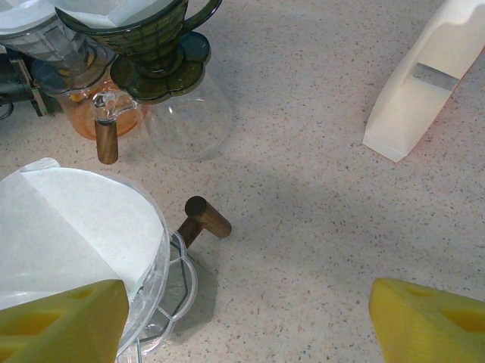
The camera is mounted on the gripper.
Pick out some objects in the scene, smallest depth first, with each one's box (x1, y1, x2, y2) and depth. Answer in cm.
1. white paper coffee filter: [0, 167, 164, 309]; 16.9 cm
2. dark green coffee dripper: [56, 0, 222, 103]; 25.1 cm
3. black metal object: [0, 48, 55, 119]; 35.1 cm

